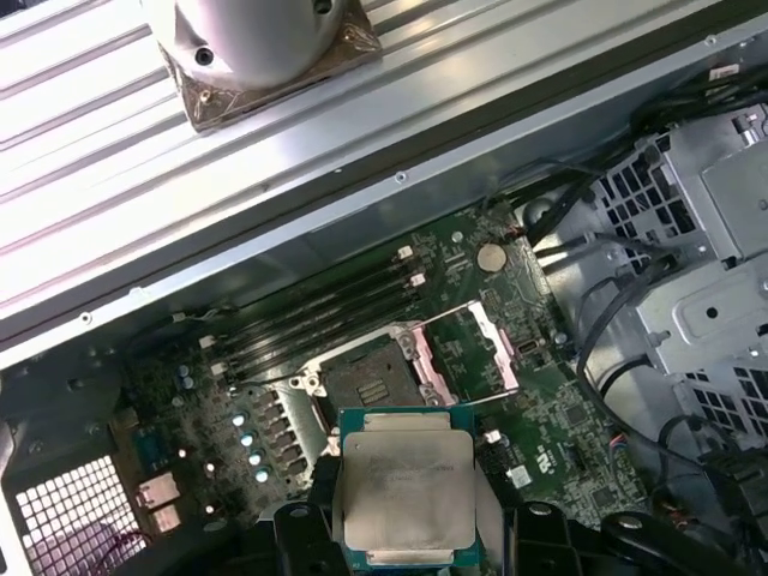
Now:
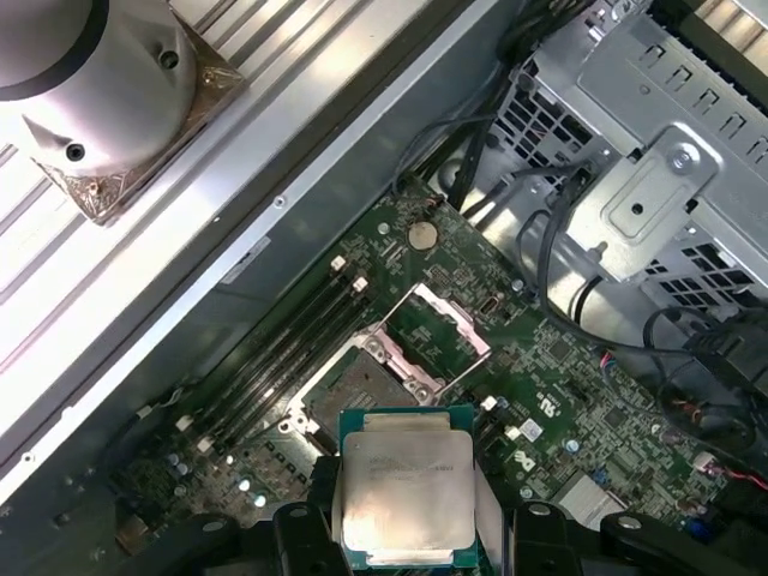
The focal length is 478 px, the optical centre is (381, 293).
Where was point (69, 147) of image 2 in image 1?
[200, 49]
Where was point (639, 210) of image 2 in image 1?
[712, 315]
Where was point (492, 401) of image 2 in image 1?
[496, 435]
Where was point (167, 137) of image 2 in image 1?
[290, 75]
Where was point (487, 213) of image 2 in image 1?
[557, 260]
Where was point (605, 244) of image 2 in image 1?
[668, 333]
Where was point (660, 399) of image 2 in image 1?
[653, 497]
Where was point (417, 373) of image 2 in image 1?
[436, 382]
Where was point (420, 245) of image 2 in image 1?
[485, 265]
